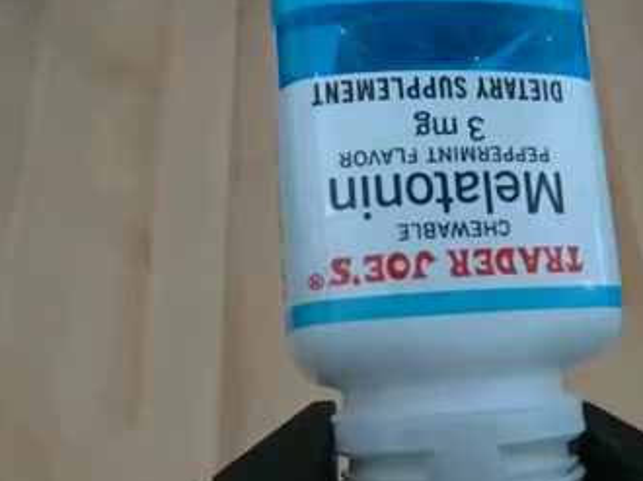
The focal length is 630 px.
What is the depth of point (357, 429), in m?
0.087
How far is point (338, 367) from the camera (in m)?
0.085
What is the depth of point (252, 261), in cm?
36.4
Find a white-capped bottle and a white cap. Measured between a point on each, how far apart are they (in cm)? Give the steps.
White-capped bottle: pixel (453, 265), depth ≈ 8.2 cm
White cap: pixel (453, 472), depth ≈ 8.4 cm
Difference in the image plane ≈ 2.7 cm
Depth difference = 8.4 - 8.2 = 0.2 cm
Total distance = sqrt(difference in the image plane^2 + depth difference^2) = sqrt(2.7^2 + 0.2^2) = 2.7 cm
